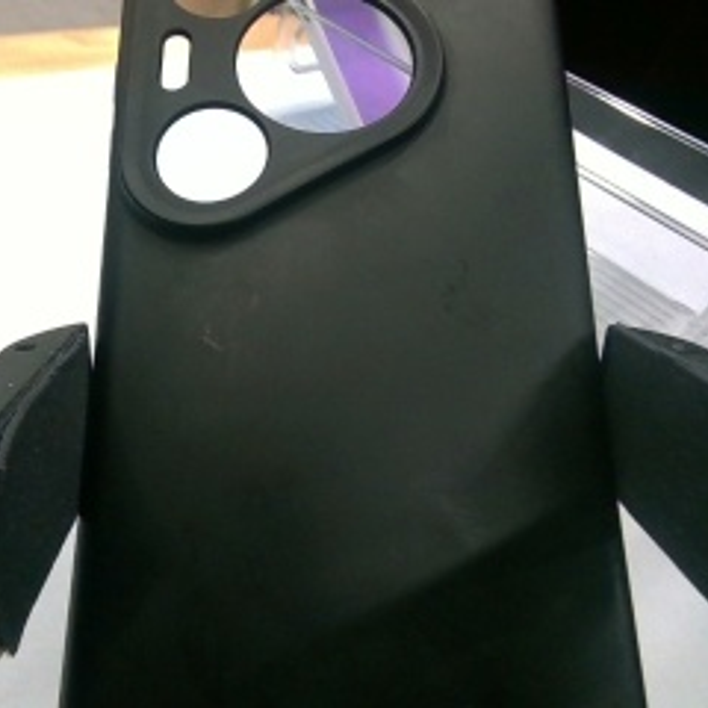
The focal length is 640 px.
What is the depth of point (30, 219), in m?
0.27
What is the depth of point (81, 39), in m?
0.46
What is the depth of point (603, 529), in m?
0.09
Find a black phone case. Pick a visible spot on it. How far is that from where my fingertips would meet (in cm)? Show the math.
Where the fingertips would meet: at (334, 365), depth: about 11.2 cm
Black phone case: at (349, 541), depth: about 9.0 cm
Forward = object depth - fingertip depth = 9.0 - 11.2 = -2.2 cm
Right of the fingertips: about 0.0 cm
Down from the fingertips: about 2.4 cm
Straight-line distance = sqrt(forward^2 + right^2 + down^2) = sqrt((-2.2)^2 + 0.0^2 + 2.4^2) = 3.3 cm
